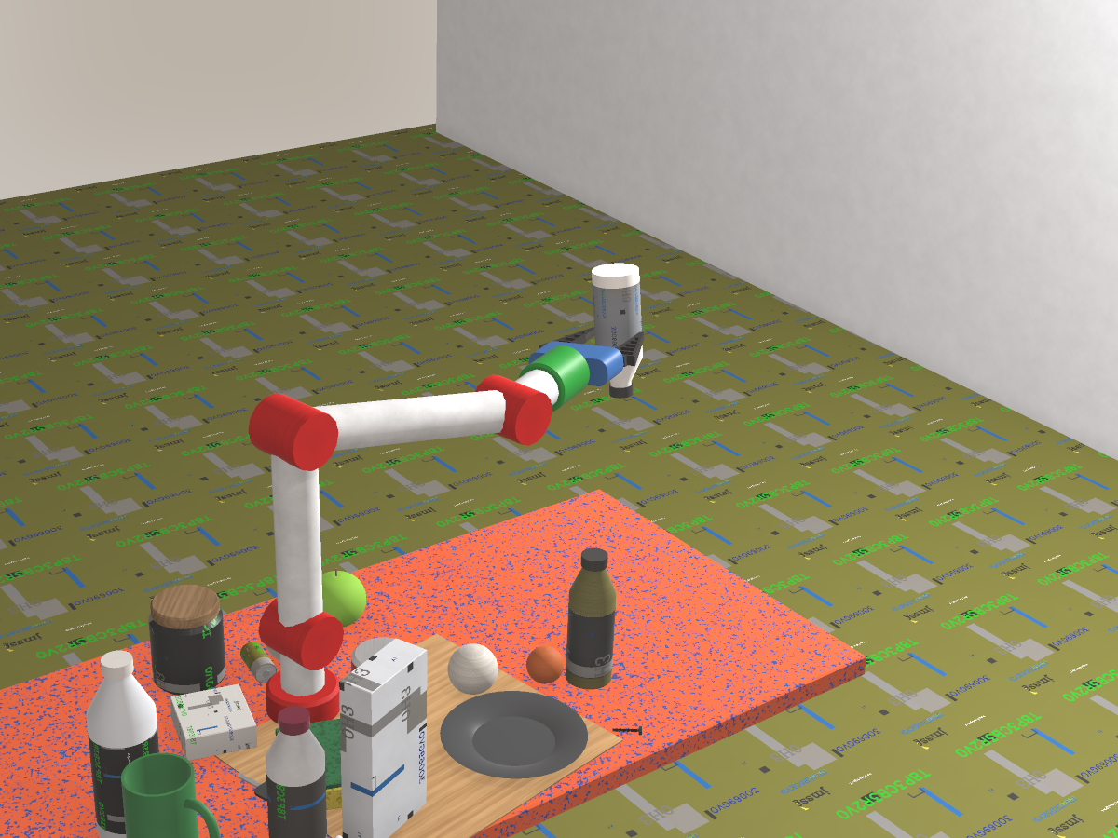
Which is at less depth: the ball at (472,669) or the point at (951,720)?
The ball at (472,669)
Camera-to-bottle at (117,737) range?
1.70 m
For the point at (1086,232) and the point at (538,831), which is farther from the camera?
The point at (1086,232)
